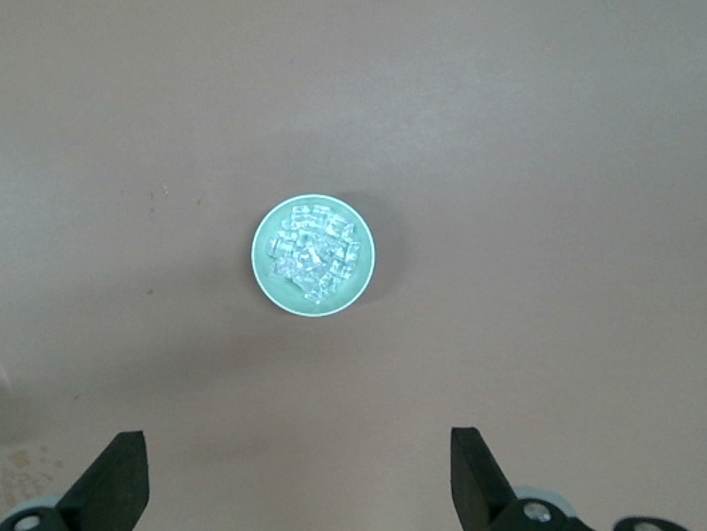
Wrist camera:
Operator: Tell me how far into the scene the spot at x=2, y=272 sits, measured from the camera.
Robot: 23.7 inches.
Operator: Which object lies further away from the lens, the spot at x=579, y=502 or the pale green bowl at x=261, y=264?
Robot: The spot at x=579, y=502.
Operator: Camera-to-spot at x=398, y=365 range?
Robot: 25.1 inches.
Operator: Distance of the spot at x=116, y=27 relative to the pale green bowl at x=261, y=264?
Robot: 12.4 inches.
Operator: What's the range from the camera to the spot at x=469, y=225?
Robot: 24.2 inches.
